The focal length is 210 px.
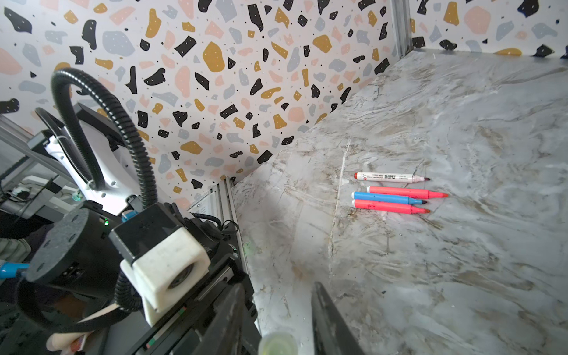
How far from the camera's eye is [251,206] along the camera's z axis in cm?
56.2

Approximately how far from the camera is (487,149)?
360 millimetres

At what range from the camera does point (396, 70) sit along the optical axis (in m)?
0.626

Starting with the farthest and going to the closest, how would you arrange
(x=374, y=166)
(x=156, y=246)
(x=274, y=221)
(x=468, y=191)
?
(x=274, y=221) → (x=374, y=166) → (x=468, y=191) → (x=156, y=246)

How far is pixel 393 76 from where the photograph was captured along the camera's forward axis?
0.617 m

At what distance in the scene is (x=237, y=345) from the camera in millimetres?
80

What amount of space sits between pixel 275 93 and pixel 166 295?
24.28 inches

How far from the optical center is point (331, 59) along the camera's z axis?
0.650m

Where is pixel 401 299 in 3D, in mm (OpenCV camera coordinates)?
(162, 158, 290)

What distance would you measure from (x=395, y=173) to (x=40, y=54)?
0.788 meters

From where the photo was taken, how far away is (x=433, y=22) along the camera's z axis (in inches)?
22.96

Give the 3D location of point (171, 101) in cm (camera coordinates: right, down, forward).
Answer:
(-31.4, -19.9, 56.0)

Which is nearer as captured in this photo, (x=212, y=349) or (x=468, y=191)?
(x=212, y=349)

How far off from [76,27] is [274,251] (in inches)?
24.83

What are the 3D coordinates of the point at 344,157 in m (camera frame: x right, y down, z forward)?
(0.147, -0.045, 0.506)

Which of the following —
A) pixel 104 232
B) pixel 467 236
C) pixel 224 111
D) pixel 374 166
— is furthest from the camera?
pixel 224 111

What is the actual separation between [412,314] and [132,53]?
2.405 ft

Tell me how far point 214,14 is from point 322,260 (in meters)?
0.592

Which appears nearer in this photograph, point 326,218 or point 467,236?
point 467,236

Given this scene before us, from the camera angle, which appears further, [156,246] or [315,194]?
[315,194]

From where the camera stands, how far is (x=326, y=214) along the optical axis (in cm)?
43.2

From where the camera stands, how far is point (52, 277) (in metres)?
0.141

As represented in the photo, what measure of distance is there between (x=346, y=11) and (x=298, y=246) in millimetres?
625
